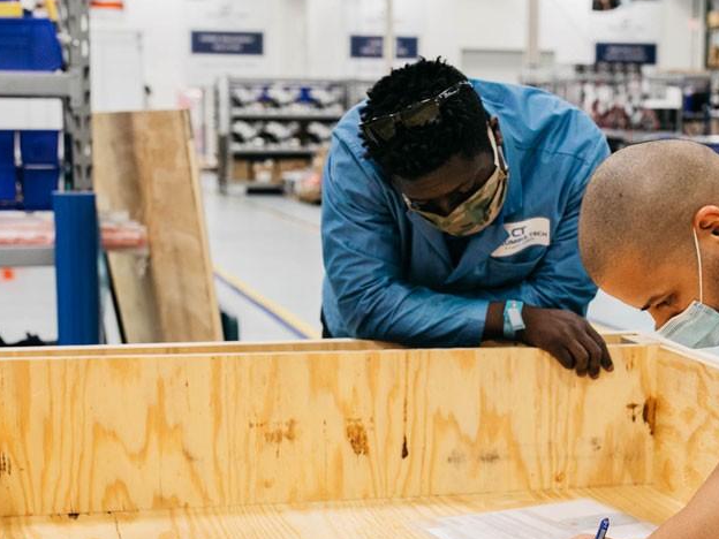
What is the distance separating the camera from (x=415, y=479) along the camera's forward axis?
225 centimetres

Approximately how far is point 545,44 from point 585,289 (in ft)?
70.9

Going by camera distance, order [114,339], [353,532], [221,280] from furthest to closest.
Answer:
[221,280]
[114,339]
[353,532]

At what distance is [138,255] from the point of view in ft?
16.0

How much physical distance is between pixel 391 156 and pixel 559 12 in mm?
22120

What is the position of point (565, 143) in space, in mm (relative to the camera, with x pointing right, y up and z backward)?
(436, 267, -2653)

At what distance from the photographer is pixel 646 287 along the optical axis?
1508 millimetres

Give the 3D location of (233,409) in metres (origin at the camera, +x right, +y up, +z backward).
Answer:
(-0.22, -0.24, -2.18)

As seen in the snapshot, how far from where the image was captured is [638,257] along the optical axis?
1486mm

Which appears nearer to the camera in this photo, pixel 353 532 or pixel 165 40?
pixel 353 532

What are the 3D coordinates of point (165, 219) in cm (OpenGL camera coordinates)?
(-66, 17, -436)

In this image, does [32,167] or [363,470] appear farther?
[32,167]

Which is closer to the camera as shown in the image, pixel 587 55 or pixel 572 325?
pixel 572 325

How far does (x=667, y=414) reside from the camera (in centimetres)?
230

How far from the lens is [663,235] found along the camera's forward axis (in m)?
1.47

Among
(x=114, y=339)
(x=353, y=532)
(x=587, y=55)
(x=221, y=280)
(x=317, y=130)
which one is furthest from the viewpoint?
(x=587, y=55)

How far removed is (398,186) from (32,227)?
2.28m

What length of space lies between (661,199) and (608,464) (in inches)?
38.6

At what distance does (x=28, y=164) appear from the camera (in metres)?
4.66

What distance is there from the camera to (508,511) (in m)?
2.14

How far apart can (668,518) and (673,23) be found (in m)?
24.0

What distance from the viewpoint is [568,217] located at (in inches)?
105

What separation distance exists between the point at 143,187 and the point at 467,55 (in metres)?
19.2
